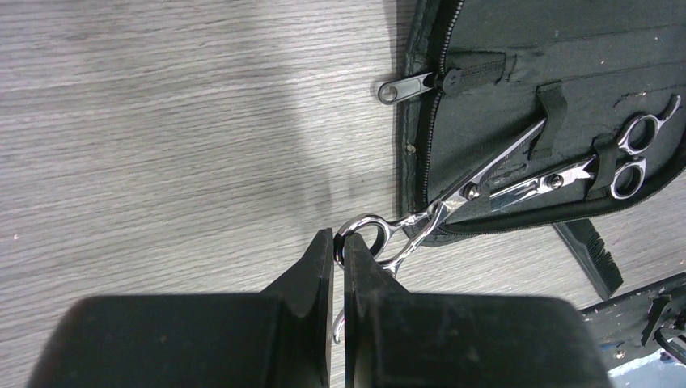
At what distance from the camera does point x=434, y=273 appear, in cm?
about 22.5 cm

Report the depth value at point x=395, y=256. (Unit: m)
about 0.196 m

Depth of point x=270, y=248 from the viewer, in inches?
about 7.0 in

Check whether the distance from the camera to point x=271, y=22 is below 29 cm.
yep

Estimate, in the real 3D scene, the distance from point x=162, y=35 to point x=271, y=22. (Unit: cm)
about 4.0 cm

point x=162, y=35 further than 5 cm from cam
yep

